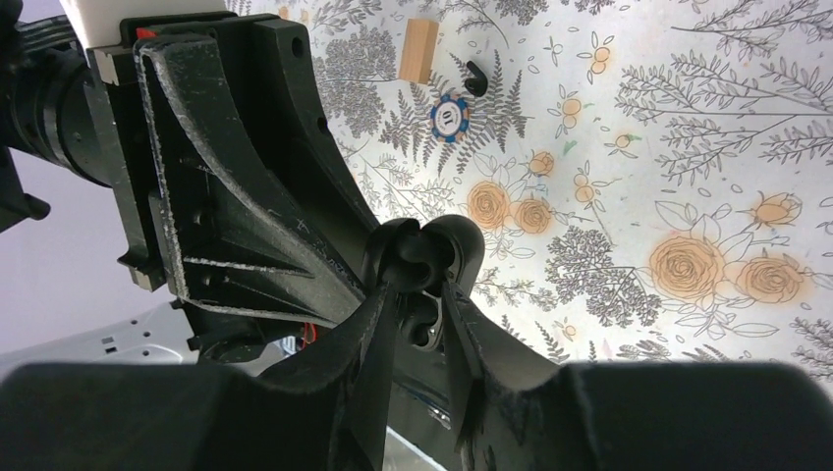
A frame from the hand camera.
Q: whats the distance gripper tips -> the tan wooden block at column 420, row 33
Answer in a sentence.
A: The distance separating the tan wooden block at column 420, row 33 from the fingertips is 279 mm.
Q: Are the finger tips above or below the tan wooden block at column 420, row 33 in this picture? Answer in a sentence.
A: The finger tips appear below the tan wooden block at column 420, row 33 in the picture.
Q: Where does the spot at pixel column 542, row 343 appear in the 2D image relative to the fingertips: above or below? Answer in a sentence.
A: The spot at pixel column 542, row 343 appears below the fingertips in the 2D image.
